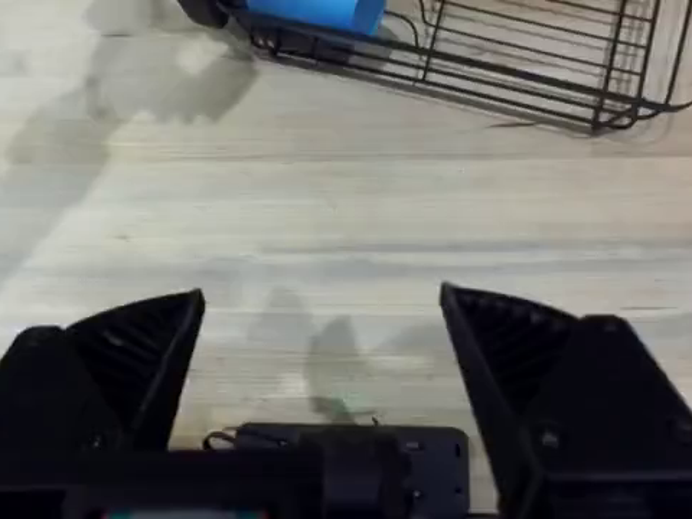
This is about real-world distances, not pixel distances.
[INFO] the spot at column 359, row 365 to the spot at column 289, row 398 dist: 7 cm
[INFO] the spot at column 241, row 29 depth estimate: 52 cm
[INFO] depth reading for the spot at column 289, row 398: 47 cm
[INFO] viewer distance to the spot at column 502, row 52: 51 cm
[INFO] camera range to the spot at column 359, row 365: 47 cm
